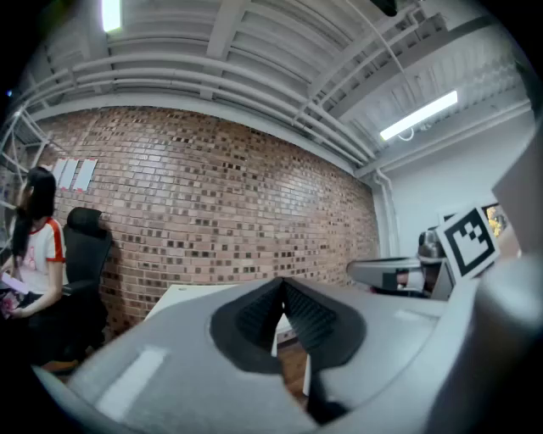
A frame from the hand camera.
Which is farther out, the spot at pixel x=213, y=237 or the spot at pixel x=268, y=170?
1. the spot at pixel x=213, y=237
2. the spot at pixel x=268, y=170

2

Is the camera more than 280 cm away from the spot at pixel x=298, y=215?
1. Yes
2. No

2

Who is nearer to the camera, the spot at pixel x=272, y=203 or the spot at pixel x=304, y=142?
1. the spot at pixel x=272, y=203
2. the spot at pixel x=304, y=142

1

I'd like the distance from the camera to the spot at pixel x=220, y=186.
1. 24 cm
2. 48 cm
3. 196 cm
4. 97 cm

4

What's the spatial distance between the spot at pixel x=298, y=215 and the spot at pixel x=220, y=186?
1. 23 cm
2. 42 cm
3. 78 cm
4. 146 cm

3

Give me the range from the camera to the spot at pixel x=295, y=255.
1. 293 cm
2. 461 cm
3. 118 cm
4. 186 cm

3

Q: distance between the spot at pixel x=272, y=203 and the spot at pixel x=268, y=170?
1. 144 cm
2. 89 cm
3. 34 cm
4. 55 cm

3

